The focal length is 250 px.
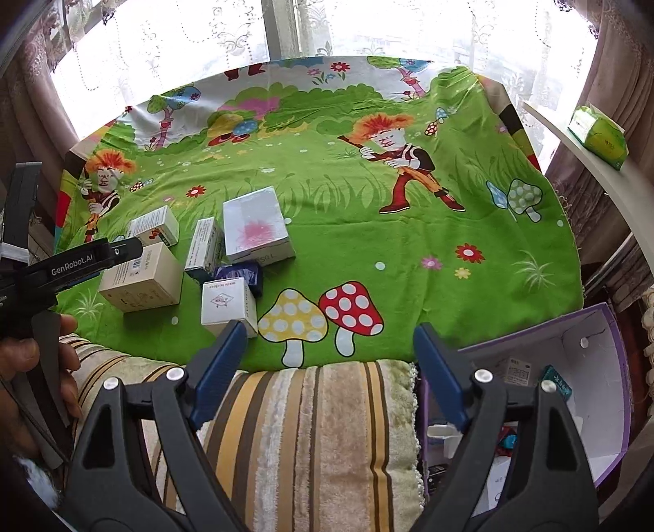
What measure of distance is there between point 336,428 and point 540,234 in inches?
12.94

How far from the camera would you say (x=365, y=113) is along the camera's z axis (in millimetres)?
441

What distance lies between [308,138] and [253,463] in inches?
18.35

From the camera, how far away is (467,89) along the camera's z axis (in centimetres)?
32.4

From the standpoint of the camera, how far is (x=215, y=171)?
0.395m

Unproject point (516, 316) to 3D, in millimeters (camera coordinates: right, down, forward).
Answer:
(191, 64, 202)

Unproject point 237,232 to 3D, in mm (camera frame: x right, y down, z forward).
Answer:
(-97, -23, 248)

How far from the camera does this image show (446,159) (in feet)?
1.107

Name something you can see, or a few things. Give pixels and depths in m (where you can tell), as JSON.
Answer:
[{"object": "white cube box", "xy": [229, 303], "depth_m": 0.193}, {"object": "purple-edged bin", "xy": [589, 369]}]

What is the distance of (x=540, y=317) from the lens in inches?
7.69

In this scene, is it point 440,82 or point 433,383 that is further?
point 440,82

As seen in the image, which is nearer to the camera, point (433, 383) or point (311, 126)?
point (433, 383)

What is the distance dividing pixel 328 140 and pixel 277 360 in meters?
0.367

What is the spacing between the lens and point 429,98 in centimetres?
39.5

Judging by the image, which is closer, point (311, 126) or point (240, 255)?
point (240, 255)

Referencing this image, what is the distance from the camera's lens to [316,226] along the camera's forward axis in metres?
0.293

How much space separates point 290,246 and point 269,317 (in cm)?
7.4

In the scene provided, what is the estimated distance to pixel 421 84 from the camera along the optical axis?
43.1 cm
